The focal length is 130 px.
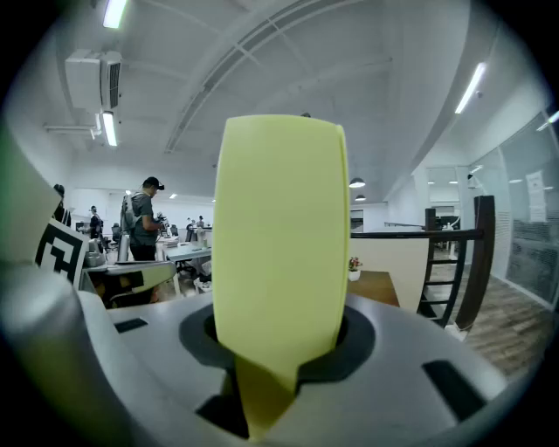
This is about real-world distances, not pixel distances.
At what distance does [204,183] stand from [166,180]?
1.50 meters

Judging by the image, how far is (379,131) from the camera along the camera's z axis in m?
2.47

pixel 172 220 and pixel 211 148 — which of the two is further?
pixel 172 220

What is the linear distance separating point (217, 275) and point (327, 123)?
9.8cm

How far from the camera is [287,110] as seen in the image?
7.517 ft

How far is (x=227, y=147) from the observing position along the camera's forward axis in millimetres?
58

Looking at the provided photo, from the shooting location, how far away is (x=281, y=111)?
2320mm

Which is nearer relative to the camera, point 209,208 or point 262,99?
point 262,99

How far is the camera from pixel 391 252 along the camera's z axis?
763 millimetres

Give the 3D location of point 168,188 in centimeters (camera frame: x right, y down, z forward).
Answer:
(-418.7, -122.5, 394.7)

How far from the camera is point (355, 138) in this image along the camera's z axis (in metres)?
2.92

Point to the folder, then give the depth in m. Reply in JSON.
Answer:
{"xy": [280, 253], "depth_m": 0.057}

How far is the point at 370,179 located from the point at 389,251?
5346mm

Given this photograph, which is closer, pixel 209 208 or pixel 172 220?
pixel 172 220

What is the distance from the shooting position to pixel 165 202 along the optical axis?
554.1 cm

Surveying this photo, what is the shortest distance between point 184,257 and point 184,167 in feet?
13.13

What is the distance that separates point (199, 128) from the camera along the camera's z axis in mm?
2542

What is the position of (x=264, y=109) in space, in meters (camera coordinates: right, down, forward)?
(-0.351, -2.331, 2.263)
